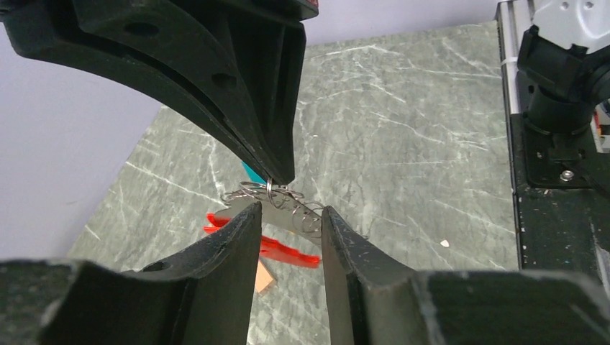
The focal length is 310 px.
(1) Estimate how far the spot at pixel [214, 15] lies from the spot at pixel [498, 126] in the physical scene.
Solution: 448 millimeters
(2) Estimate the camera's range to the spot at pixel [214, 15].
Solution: 95 millimeters
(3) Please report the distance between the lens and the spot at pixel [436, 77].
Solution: 513 millimeters
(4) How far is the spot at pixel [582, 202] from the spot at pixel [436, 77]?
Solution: 273 millimeters
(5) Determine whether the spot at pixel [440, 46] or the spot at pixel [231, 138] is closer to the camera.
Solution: The spot at pixel [231, 138]
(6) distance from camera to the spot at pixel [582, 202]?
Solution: 340 millimeters
